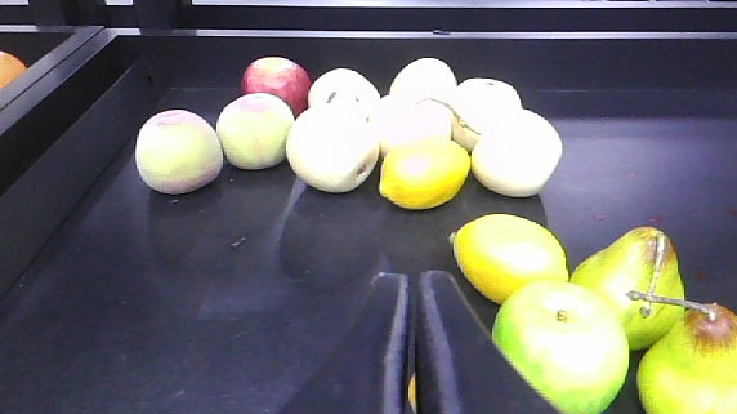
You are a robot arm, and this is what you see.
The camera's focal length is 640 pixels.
To bring the tool in line with the lemon at (424, 173), nudge it right.
Ignoring sideways offset, the lemon at (424, 173) is ahead of the fingertips along the tool axis by 41.7 cm.
The distance from the fingertips to the green apple at (562, 347) is 26.6 cm.
